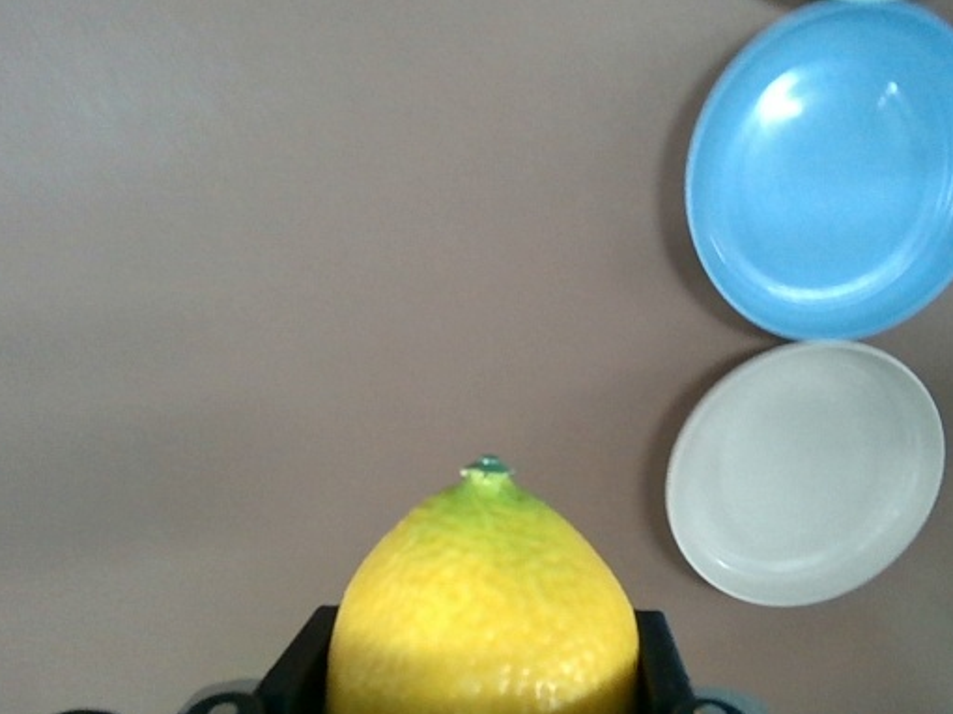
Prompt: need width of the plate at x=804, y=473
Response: 7.6 inches

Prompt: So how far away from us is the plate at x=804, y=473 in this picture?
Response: 19.9 inches

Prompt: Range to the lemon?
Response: 4.2 inches

